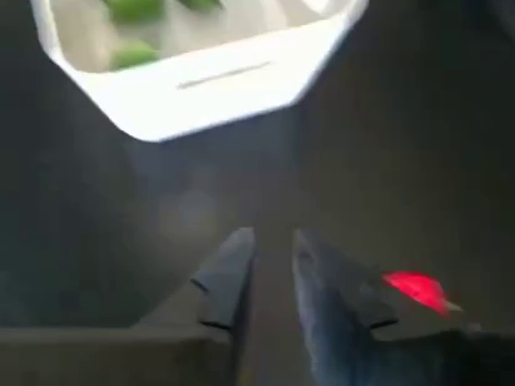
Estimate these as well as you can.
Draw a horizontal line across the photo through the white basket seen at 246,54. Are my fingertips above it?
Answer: no
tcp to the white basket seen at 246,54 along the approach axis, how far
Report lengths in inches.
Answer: 3.4
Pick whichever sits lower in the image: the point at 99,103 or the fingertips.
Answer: the fingertips
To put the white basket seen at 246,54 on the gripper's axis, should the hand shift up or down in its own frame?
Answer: up
